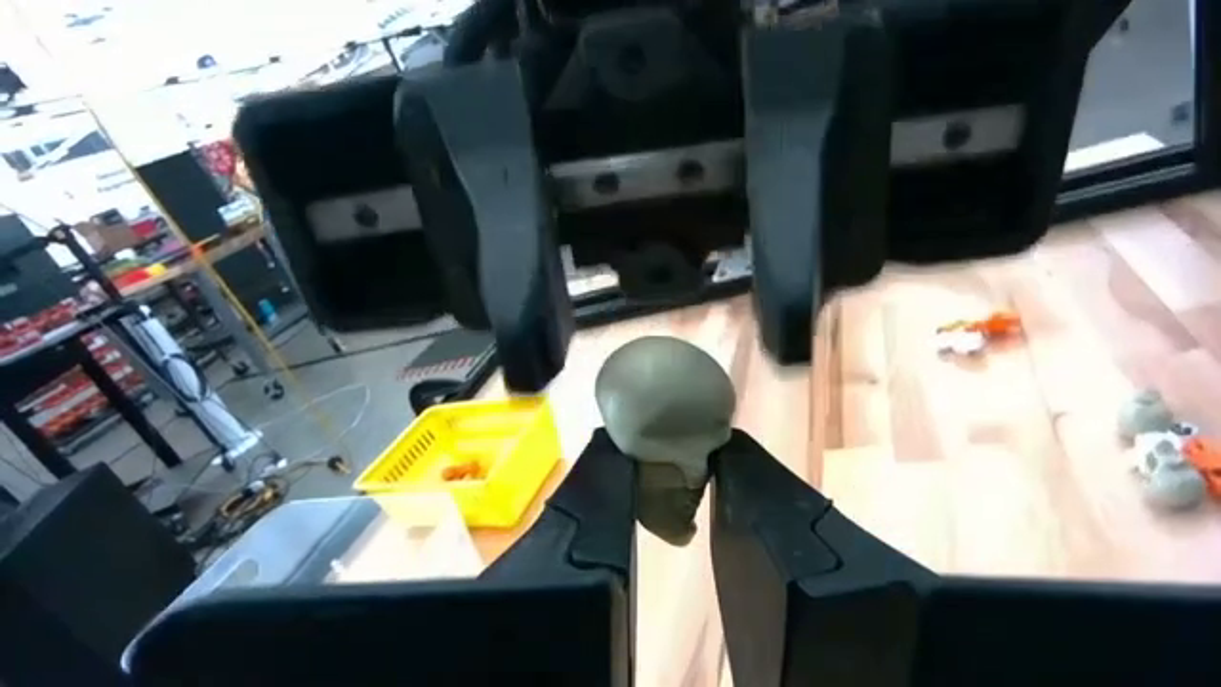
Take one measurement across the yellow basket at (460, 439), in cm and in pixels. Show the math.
True size ≈ 16.6 cm
Edge pixels: (364, 470), (558, 459)
Size in the image = √((558 − 364)² + (470 − 459)²) = 194 px
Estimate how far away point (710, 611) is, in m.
0.342
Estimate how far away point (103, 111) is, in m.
4.152
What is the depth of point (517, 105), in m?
0.123
